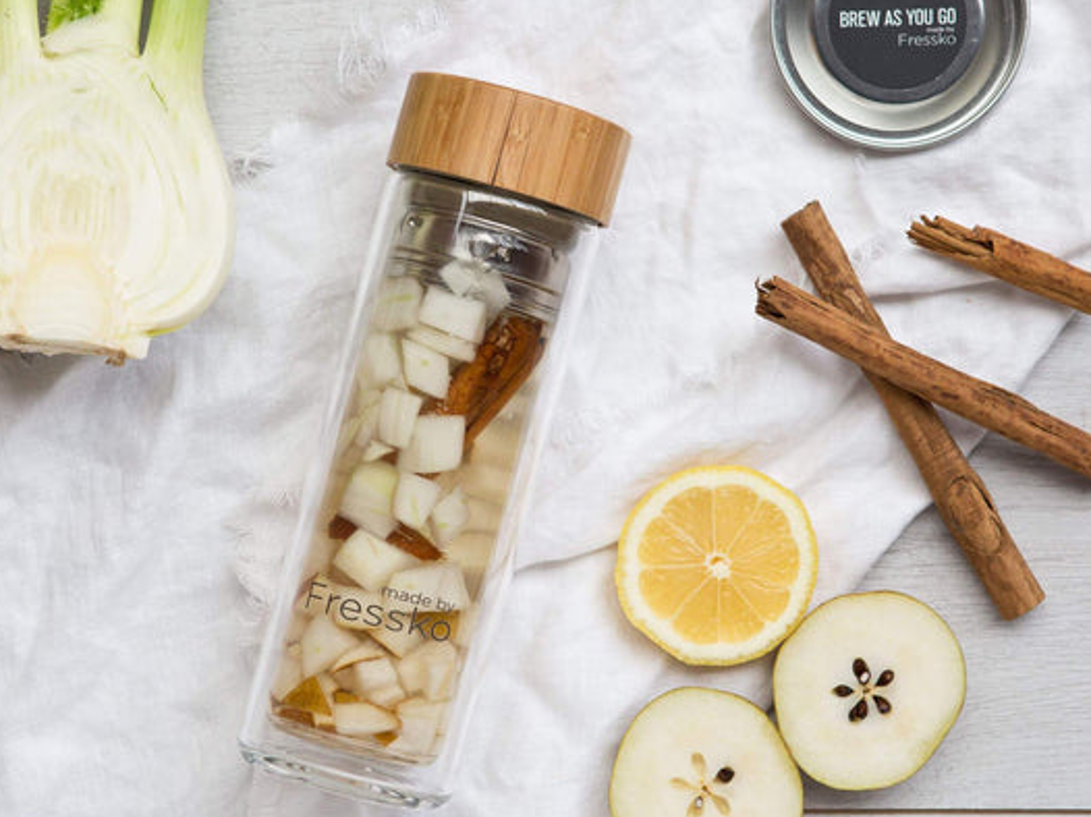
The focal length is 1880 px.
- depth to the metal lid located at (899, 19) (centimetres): 55.9
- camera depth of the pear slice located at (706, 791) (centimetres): 54.9
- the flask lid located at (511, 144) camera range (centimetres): 50.3
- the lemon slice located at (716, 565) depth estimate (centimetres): 54.6
